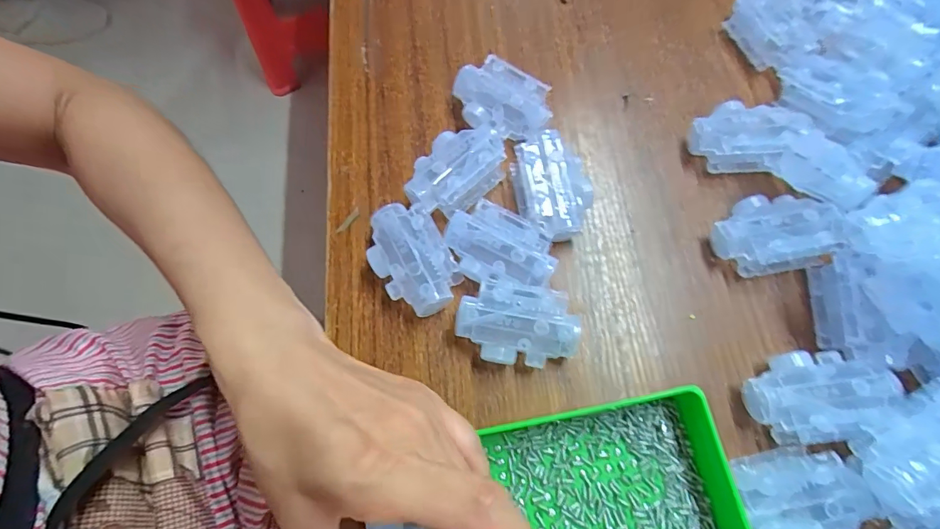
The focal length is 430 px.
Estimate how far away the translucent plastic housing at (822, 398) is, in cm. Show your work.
Edge pixels: (741, 395), (904, 395)
Real size ~ 8.9 cm
Apparent size = 904 - 741 = 163 px
Distance from the camera = focal length * real size / apparent size = 430 * 8.9 / 163 = 23.5 cm
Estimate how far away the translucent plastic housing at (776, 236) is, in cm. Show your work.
Edge pixels: (710, 244), (842, 220)
Real size ~ 8.3 cm
Apparent size = sqrt((842 - 710)**2 + (244 - 220)**2) = 134 px
Distance from the camera = focal length * real size / apparent size = 430 * 8.3 / 134 = 26.6 cm
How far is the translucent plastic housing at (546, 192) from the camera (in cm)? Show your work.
Edge pixels: (554, 129), (555, 242)
Real size ~ 7.3 cm
Apparent size = sqrt((555 - 554)**2 + (242 - 129)**2) = 113 px
Distance from the camera = focal length * real size / apparent size = 430 * 7.3 / 113 = 27.8 cm
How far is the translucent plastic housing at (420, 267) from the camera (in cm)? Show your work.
Edge pixels: (381, 207), (439, 311)
Real size ~ 7.4 cm
Apparent size = sqrt((439 - 381)**2 + (311 - 207)**2) = 119 px
Distance from the camera = focal length * real size / apparent size = 430 * 7.4 / 119 = 26.7 cm
